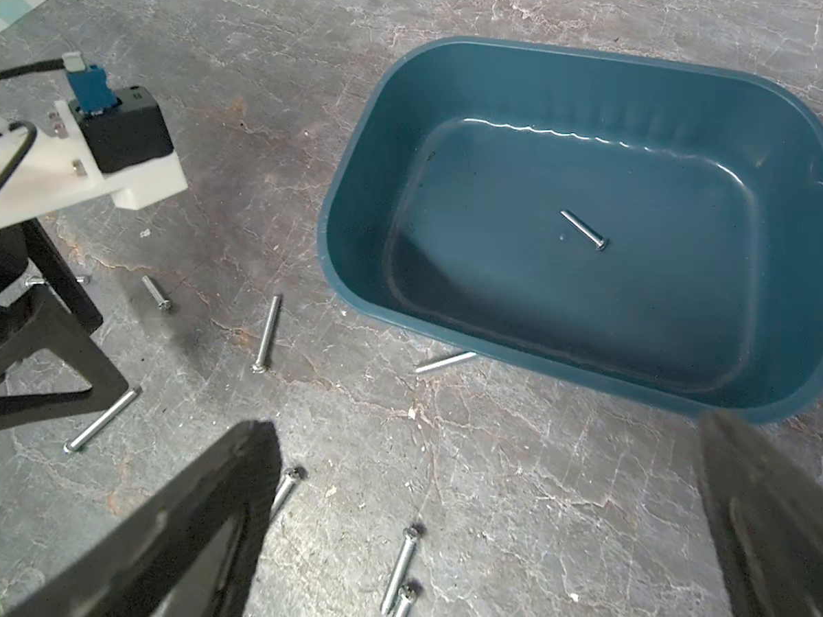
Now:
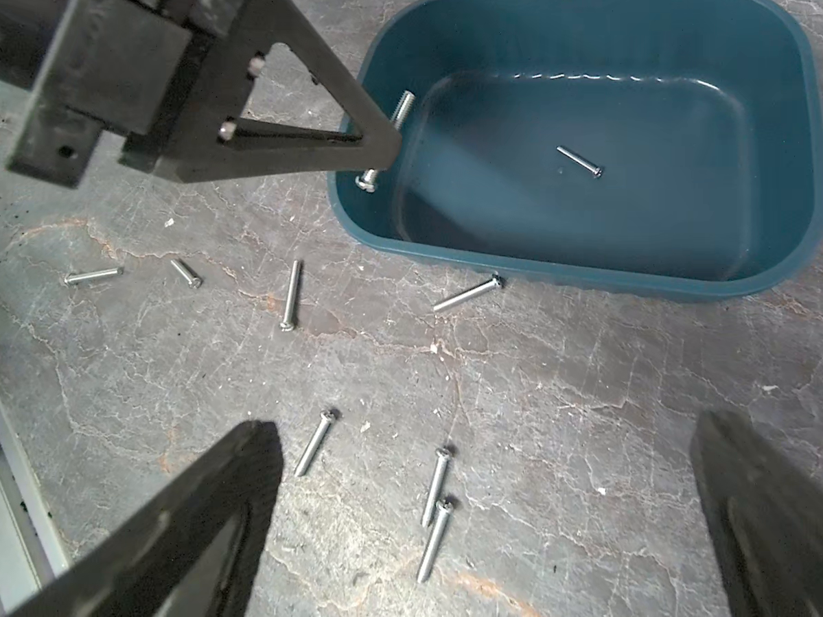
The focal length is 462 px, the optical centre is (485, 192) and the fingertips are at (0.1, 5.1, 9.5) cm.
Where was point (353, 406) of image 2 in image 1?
[321, 467]
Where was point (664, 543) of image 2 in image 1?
out of view
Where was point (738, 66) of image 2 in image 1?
[757, 157]
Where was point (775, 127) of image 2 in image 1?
[791, 232]
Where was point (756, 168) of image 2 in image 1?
[766, 266]
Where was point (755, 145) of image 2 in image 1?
[766, 240]
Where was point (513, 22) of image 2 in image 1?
[530, 76]
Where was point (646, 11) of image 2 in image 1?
[669, 87]
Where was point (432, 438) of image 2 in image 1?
[401, 514]
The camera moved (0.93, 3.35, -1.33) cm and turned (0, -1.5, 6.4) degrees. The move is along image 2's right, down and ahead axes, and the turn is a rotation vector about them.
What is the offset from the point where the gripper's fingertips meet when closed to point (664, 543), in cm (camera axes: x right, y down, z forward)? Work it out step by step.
Match in image 1: out of view, so can't triangulate
Estimated depth ≈ 21.3 cm
Right of the camera ≈ 8.3 cm
Down from the camera ≈ 15.2 cm
From the fingertips = (right, down, depth) - fingertips = (8.3, 15.2, 21.3) - (0.1, 5.1, 9.5) = (8.2, 10.1, 11.8) cm
Between the fingers? no
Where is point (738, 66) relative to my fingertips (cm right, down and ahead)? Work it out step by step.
Match in image 1: (757, 157)
Lens distortion: small, but non-square pixels can throw off triangulation
Estimated depth ≈ 28.1 cm
Right of the camera ≈ 15.4 cm
Down from the camera ≈ -7.1 cm
From the fingertips = (right, down, depth) - fingertips = (15.4, -7.1, 28.1) - (0.1, 5.1, 9.5) = (15.3, -12.2, 18.6) cm
Between the fingers? no
